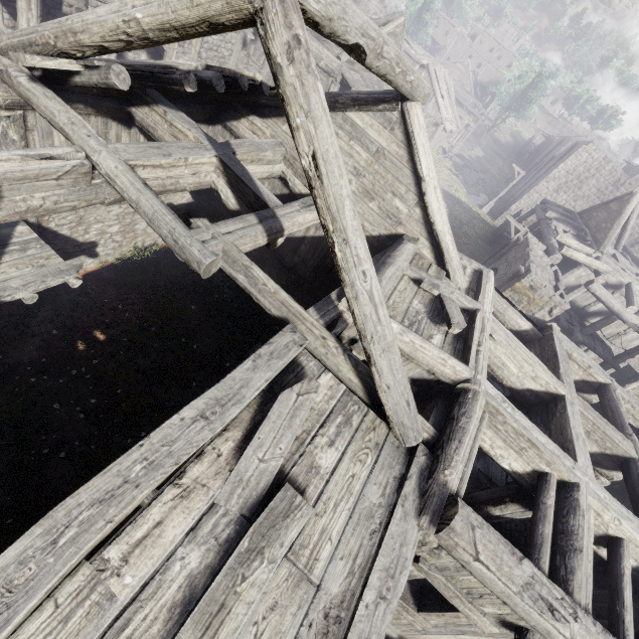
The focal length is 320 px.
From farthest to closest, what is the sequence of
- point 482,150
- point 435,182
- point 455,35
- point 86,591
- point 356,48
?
point 455,35, point 482,150, point 435,182, point 356,48, point 86,591

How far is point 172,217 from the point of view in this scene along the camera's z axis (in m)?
4.72

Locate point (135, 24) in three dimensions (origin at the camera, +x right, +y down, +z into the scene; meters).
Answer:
(-2.06, -3.29, 3.59)

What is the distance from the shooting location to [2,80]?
5045 mm

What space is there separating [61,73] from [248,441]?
6109 millimetres

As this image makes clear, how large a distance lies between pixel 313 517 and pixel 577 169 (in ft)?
121

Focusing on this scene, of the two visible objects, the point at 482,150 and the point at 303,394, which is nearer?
the point at 303,394

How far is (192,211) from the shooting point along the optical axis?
37.7 feet

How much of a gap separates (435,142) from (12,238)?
39.2m

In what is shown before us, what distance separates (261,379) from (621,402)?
930cm

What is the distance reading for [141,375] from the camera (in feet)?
28.3

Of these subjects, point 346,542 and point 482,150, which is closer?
point 346,542

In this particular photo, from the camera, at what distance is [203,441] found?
315 cm

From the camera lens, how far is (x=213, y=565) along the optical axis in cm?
270

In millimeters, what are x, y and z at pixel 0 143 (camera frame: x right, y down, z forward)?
(-5762, -3178, 5804)

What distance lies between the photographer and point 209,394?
3408 mm

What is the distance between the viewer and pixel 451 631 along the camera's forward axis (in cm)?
469

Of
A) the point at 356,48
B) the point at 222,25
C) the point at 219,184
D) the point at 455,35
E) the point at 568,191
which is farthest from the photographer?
the point at 455,35

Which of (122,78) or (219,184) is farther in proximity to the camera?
(219,184)

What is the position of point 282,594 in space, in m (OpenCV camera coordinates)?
(-0.32, 2.38, 2.78)

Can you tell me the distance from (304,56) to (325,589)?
499 cm

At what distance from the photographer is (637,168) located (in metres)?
52.9

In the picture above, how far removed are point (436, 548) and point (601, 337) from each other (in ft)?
71.7
